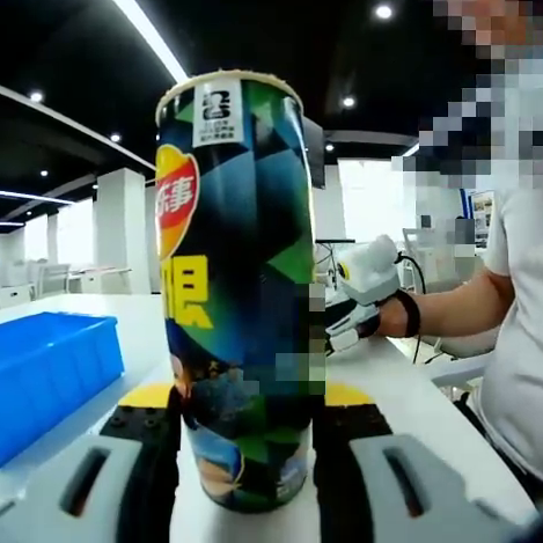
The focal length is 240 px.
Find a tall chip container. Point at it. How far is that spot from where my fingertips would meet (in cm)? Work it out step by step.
Where the fingertips would meet: pixel (242, 363), depth: about 12.4 cm
Tall chip container: pixel (239, 288), depth: about 7.2 cm
Forward = object depth - fingertip depth = 7.2 - 12.4 = -5.2 cm
Right of the fingertips: about 0.0 cm
Down from the fingertips: about -4.5 cm
Total distance = sqrt(forward^2 + right^2 + down^2) = sqrt((-5.2)^2 + 0.0^2 + (-4.5)^2) = 6.9 cm
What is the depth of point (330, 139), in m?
3.422
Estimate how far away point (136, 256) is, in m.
4.071
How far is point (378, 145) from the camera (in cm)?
353.2
